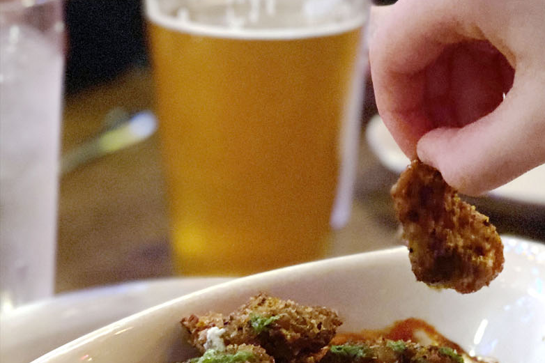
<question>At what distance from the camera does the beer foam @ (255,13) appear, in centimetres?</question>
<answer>58.2 centimetres.</answer>
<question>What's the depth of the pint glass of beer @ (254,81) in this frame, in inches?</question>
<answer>22.8 inches.</answer>
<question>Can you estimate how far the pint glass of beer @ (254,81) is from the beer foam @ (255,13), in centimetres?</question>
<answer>2.8 centimetres.</answer>
